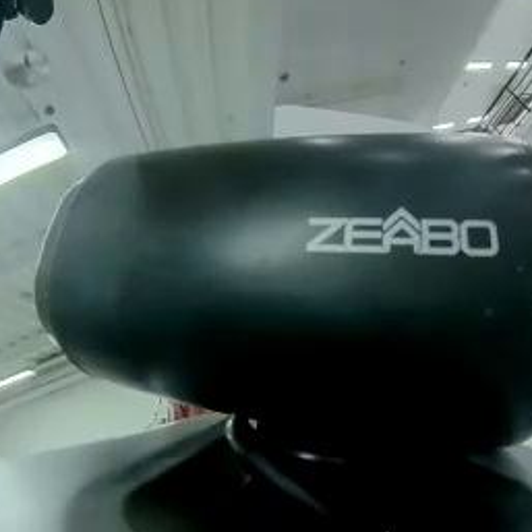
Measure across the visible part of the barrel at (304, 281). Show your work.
True size ≈ 7.5 cm
Endpoints: (298, 423), (311, 138)
Size in the image = √((311 - 298)² + (423 - 138)²) = 285 px
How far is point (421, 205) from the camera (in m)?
0.066
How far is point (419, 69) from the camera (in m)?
5.383
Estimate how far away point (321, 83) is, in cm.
503.3
